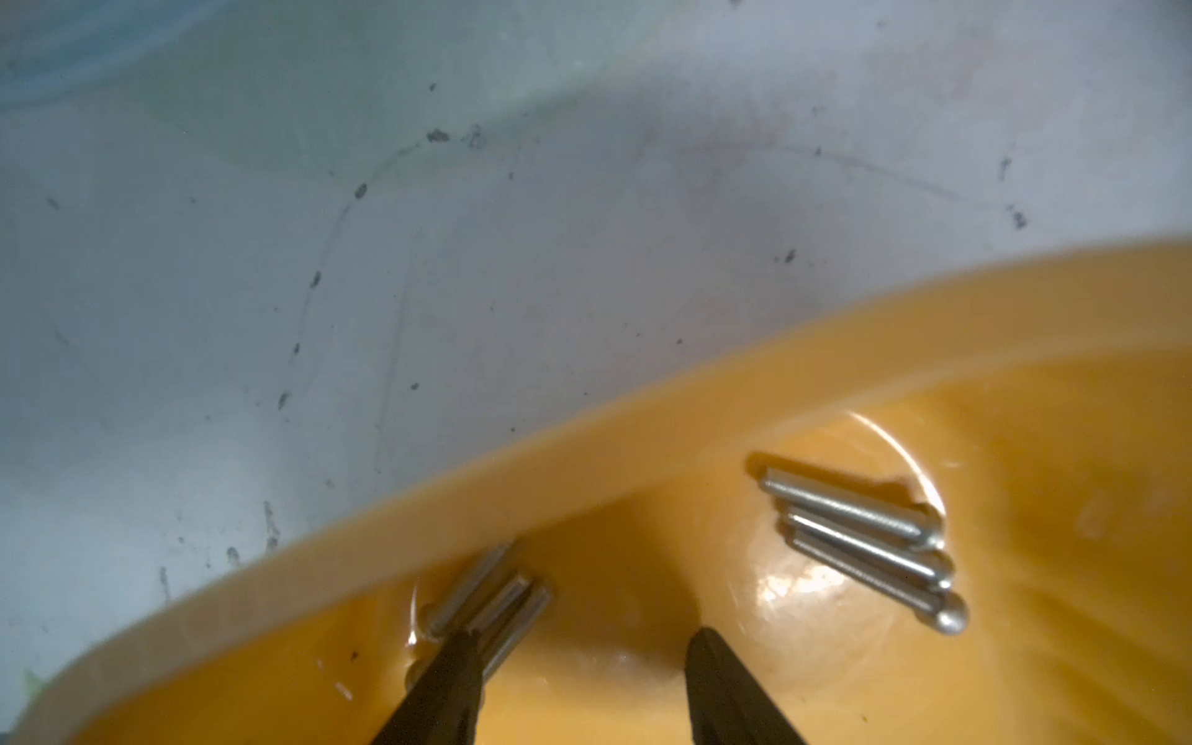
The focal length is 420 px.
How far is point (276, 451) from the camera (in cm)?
10.9
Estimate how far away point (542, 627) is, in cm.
10.6
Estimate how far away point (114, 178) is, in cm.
10.0
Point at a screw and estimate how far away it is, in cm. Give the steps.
Location: (916, 523)
Edges: (764, 490), (942, 532)
Span in pixels = √((942 − 764)² + (532 − 490)²) = 183 px
True span ≈ 3.7 cm
Distance from the camera = focal length × true span ÷ span in pixels = 420 × 3.7 ÷ 183 = 8.5 cm
